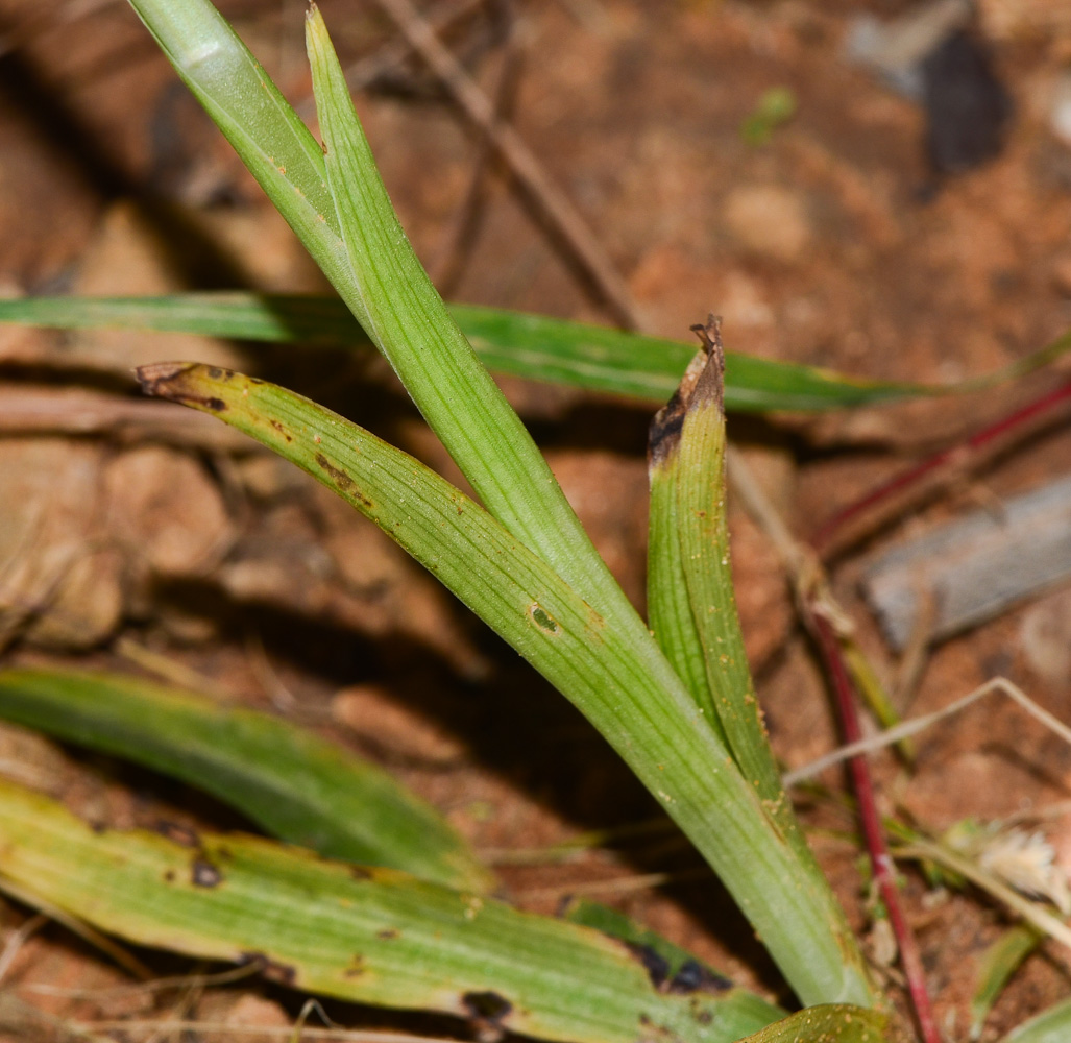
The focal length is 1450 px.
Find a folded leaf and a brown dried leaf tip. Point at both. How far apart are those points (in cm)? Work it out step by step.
Folded leaf: at (562, 657), depth ≈ 12.0 cm
Brown dried leaf tip: at (689, 392), depth ≈ 11.7 cm
Offset in the image plane ≈ 2.4 cm
Depth offset = 12.0 − 11.7 = 0.3 cm
Total distance = √(offset in the image plane² + depth offset²) = √(2.4² + 0.3²) = 2.4 cm
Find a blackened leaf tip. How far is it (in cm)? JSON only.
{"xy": [161, 376], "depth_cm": 11.7}
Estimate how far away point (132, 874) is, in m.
0.139
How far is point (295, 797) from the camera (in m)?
0.161
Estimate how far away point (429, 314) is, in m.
0.119
